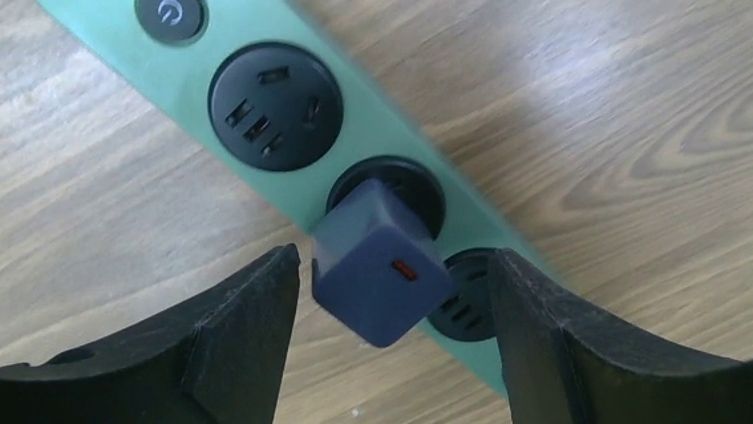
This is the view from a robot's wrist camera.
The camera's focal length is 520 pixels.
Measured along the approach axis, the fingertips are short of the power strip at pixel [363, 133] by one inch.
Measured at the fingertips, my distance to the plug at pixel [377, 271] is one inch.
